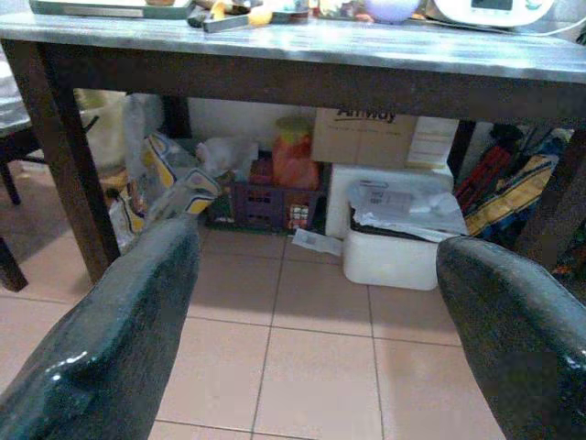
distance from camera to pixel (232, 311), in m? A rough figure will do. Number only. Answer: 1.02
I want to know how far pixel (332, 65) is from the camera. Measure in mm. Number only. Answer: 584
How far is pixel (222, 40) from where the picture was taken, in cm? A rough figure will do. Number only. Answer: 56
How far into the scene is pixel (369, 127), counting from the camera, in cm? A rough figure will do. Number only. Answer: 109
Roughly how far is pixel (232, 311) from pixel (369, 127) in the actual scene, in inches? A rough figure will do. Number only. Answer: 26
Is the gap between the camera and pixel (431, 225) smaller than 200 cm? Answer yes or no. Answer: yes
